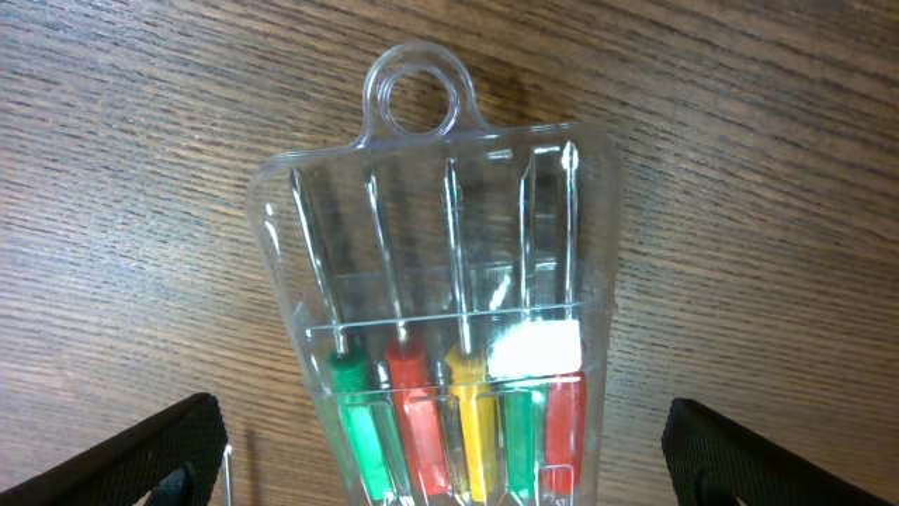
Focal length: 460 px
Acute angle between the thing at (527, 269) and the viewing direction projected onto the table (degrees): 5
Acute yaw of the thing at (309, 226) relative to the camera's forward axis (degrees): 11
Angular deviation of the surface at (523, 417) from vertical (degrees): 80
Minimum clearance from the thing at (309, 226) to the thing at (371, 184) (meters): 0.013
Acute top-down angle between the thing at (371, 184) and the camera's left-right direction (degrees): 82
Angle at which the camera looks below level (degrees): 61
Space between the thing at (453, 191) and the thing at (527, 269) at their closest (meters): 0.012
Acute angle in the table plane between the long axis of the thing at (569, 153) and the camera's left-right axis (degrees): 83
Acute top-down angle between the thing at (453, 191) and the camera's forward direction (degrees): 7
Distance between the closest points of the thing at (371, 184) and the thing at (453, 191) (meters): 0.013
